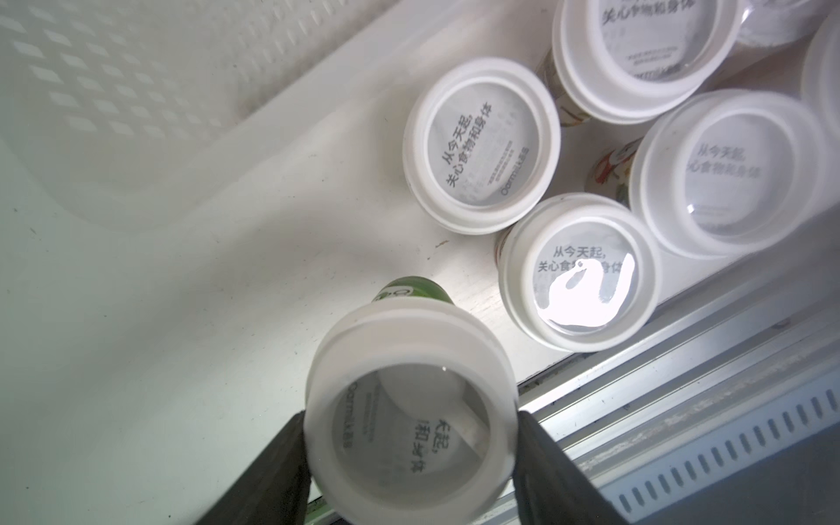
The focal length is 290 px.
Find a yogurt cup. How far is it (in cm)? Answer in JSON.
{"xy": [482, 128], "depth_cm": 13.7}
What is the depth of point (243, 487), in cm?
6.5
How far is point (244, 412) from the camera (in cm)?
23.4
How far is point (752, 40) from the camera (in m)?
0.137
